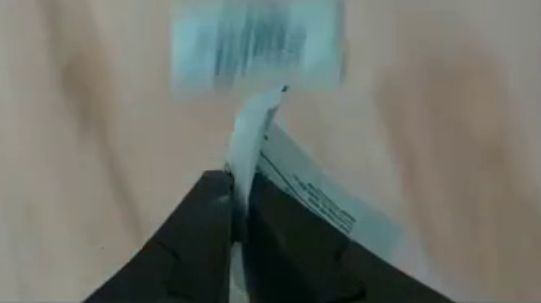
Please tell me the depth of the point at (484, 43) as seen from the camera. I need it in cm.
The camera is 19.6 centimeters from the point at (484, 43).

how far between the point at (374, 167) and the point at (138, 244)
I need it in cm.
roughly 9.6 centimeters

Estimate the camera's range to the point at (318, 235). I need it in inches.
I'd say 3.1 inches.

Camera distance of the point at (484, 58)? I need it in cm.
19.6 centimeters.

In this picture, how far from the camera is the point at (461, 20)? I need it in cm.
Around 19.4 centimeters.

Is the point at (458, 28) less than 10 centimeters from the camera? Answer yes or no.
no

